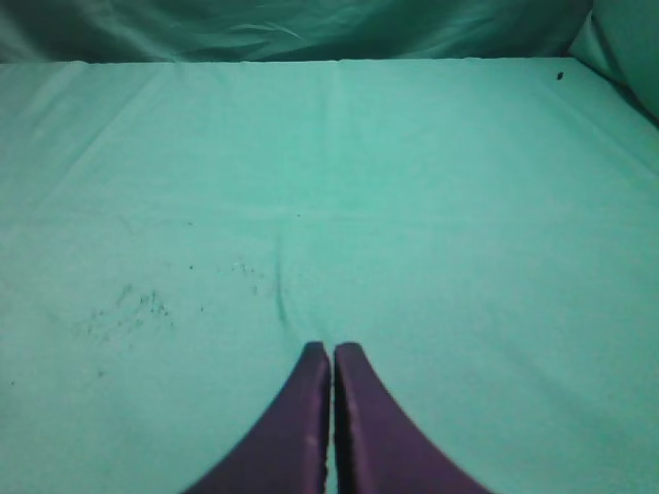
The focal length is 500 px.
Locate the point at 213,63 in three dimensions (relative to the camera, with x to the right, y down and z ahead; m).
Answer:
(-0.160, -0.224, 0.688)

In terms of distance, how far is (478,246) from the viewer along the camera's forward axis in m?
0.363

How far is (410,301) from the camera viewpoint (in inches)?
12.80

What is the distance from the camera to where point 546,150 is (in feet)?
1.514

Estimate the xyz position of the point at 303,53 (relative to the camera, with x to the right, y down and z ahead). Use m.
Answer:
(-0.040, -0.244, 0.702)

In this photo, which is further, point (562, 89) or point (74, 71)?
point (74, 71)

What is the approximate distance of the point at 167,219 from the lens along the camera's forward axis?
16.01 inches

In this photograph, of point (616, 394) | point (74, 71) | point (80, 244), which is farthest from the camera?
point (74, 71)

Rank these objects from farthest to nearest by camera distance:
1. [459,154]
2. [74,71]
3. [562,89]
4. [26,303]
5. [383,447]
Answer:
1. [74,71]
2. [562,89]
3. [459,154]
4. [26,303]
5. [383,447]

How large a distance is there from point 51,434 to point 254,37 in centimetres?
57.6

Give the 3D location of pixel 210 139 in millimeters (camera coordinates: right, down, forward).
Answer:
(-123, -90, 512)

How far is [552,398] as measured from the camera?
26.6 centimetres

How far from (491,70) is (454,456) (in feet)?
1.624

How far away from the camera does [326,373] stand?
0.098 m

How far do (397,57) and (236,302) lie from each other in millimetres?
477

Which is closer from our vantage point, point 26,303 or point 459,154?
point 26,303

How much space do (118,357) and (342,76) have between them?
44.2cm

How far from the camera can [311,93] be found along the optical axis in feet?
1.941

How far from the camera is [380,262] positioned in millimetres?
355

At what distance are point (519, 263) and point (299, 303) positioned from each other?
153 mm

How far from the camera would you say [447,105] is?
1.788ft

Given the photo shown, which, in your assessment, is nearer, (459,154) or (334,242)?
(334,242)

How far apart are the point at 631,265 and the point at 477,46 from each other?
415 millimetres
